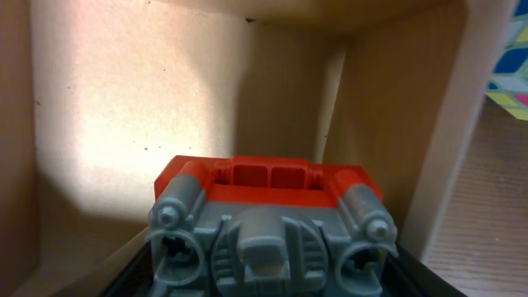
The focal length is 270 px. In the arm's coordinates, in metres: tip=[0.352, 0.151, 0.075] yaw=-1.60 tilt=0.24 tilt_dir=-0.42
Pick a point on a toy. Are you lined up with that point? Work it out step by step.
Toy: pixel (272, 227)
Spot straight below the gripper: (249, 174)
Gap right in the picture ≈ -0.001 m
Gap up in the picture ≈ 0.022 m (measured in the arm's xy plane; from this camera angle, the point appears below the landing spot)
Picture right, in the arm's axes = (cos(yaw), sin(yaw)) = (cos(-1.60), sin(-1.60)) = (-0.029, -1.000)
Picture up, in the arm's axes = (-sin(yaw), cos(yaw)) = (1.000, -0.029)
Move = gap right · picture right + gap up · picture up = -0.001 · (-0.029, -1.000) + 0.022 · (1.000, -0.029) = (0.022, 0.000) m
Goal = tip + move = (0.352, 0.151) + (0.022, 0.000) = (0.374, 0.151) m
Distance to move = √(0.022² + 0.000²) = 0.022 m
Lined up (within 0.02 m)? 0.022 ≥ 0.02, so no
